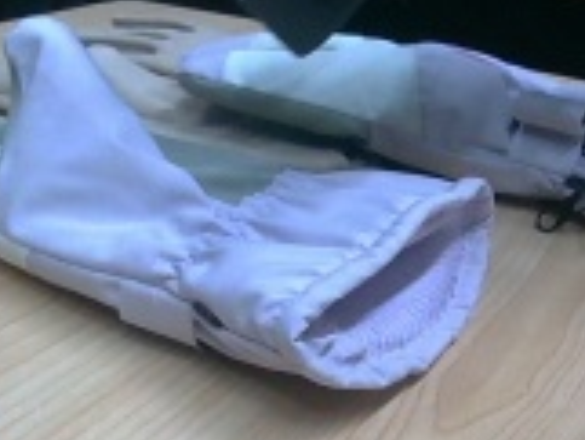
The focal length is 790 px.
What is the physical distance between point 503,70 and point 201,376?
18.7 centimetres

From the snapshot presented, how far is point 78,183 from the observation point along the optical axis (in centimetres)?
24.2

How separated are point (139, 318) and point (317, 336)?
58mm

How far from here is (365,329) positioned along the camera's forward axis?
0.205 meters

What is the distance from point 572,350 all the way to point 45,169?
0.171 m

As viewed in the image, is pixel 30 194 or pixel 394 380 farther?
pixel 30 194

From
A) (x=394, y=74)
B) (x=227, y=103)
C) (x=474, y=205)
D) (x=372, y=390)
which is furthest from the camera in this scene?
(x=227, y=103)

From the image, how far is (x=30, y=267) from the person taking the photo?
0.794ft

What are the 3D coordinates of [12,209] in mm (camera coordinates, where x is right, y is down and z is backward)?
(-88, -3, -245)

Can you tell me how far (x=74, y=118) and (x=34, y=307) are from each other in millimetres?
61

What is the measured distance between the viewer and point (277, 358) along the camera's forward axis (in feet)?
0.626

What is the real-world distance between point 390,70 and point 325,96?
30 millimetres

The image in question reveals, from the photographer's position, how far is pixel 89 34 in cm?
58.4

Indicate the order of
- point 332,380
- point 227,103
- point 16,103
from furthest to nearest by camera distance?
point 227,103, point 16,103, point 332,380

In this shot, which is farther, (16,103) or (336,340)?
(16,103)

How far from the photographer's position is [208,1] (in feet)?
2.789

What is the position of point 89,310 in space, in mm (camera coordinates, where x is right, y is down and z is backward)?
(-64, 29, -245)

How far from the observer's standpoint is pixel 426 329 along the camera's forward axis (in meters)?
0.224

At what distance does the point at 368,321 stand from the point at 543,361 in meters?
0.061

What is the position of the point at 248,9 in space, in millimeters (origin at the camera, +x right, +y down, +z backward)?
(-11, -54, -209)

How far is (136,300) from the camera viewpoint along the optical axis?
22.0 cm

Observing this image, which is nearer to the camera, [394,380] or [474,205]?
[394,380]

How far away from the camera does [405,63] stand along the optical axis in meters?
0.342
